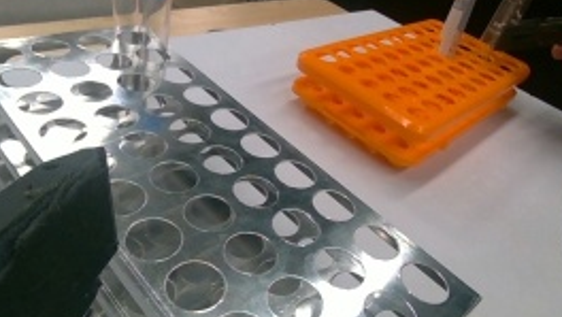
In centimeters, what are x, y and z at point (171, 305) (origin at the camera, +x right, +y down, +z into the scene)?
(-3.3, 4.4, 14.0)

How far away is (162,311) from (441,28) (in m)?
0.462

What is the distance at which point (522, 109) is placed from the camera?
1.628ft

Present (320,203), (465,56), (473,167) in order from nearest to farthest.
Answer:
1. (320,203)
2. (473,167)
3. (465,56)

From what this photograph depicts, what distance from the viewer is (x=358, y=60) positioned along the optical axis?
0.384 meters

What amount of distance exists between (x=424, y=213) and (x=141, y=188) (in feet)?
0.698

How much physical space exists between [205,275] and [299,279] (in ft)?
0.104

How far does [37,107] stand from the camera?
201 mm

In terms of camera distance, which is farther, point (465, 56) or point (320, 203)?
point (465, 56)

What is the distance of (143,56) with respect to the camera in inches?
10.14

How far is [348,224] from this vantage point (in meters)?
0.187

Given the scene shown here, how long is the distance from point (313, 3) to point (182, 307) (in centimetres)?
62.3

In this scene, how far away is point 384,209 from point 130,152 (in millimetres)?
185

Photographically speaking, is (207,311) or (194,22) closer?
(207,311)

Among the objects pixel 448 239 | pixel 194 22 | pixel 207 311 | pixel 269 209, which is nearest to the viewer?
pixel 207 311

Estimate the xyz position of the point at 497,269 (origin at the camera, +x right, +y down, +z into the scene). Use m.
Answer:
(0.139, 0.071, 0.293)

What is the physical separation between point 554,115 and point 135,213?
1.616 ft

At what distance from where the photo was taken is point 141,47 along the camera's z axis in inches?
10.35

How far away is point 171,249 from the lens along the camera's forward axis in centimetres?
15.6

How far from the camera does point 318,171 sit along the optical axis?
21.1 centimetres

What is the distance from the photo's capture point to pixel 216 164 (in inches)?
7.75

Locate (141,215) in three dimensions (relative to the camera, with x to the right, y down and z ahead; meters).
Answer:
(-0.049, 0.020, 0.164)
